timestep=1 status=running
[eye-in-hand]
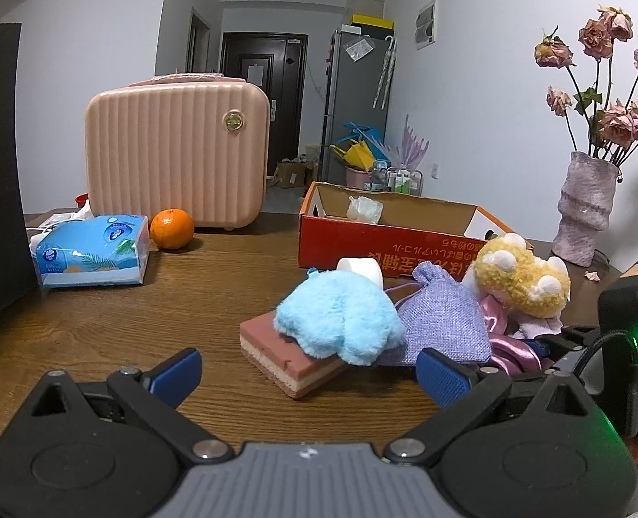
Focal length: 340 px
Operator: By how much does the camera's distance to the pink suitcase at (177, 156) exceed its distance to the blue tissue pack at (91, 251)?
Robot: 14 cm.
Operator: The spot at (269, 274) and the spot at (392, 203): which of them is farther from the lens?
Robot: The spot at (392, 203).
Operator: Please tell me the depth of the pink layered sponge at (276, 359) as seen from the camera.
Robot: 23 cm.
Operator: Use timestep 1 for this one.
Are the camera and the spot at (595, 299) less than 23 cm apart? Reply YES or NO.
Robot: NO.
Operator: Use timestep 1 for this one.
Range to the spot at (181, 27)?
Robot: 242 cm.
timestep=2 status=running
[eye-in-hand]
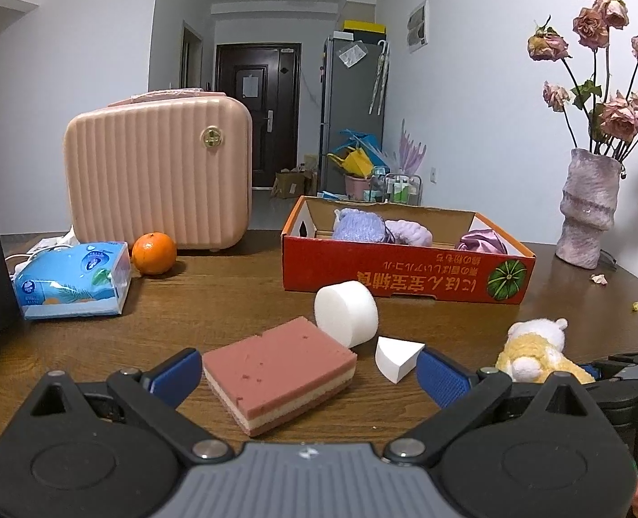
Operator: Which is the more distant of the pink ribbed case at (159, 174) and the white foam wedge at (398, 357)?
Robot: The pink ribbed case.
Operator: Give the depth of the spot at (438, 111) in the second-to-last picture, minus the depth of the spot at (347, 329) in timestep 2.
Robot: 154 cm.
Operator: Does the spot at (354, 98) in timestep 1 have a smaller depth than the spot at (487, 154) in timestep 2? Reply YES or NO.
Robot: NO.
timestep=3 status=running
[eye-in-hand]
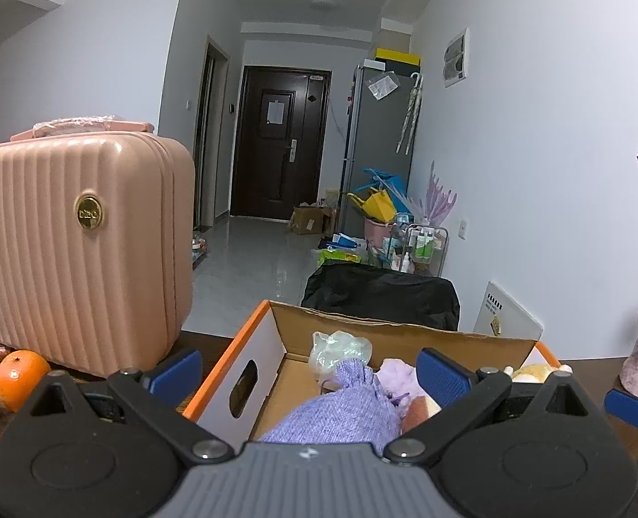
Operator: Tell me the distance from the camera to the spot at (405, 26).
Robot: 281 cm.
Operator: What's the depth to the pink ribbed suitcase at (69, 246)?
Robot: 22 cm.
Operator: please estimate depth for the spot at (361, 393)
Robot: 22 cm.
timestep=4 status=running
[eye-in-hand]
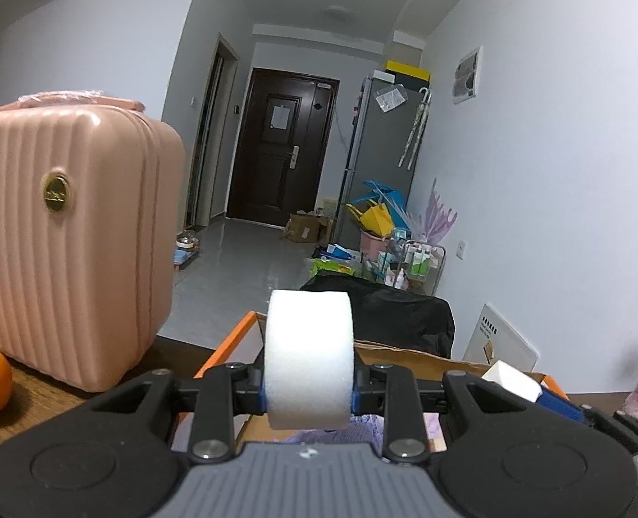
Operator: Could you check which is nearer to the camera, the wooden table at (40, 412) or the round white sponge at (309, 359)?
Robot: The round white sponge.
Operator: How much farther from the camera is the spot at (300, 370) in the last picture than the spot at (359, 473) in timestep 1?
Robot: 6 cm.
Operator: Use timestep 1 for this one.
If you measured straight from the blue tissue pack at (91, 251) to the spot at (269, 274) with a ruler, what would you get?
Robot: 22 cm.
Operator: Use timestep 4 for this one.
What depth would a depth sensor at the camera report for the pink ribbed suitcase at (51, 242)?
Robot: 18 cm.
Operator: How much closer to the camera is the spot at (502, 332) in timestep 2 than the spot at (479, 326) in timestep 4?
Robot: 91 cm.
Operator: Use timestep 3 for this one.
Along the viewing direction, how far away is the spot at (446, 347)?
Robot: 35 cm.
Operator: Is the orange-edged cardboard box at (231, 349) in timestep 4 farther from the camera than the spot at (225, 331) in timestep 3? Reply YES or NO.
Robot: NO.
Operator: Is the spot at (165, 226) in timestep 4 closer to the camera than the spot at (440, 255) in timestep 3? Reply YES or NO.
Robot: YES.
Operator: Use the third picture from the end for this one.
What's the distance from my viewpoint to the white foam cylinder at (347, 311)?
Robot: 28 cm.
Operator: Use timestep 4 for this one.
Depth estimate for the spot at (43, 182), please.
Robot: 17 cm.
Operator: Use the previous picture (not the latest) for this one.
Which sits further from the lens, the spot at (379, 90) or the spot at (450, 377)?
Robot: The spot at (379, 90).
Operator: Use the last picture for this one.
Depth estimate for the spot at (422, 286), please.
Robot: 180 cm.
